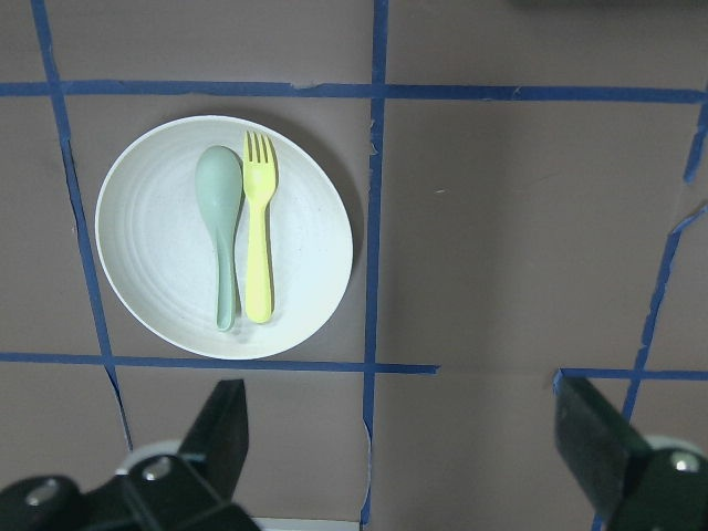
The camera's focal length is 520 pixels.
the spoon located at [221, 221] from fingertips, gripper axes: Left: 0.124 m / up: 0.021 m / forward: 0.241 m
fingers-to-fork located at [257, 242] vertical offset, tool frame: Up: 0.004 m
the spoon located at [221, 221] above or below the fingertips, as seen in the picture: Above
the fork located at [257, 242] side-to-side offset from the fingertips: Left: 0.100 m
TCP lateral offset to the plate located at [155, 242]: Left: 0.184 m
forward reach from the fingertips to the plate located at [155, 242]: 0.259 m
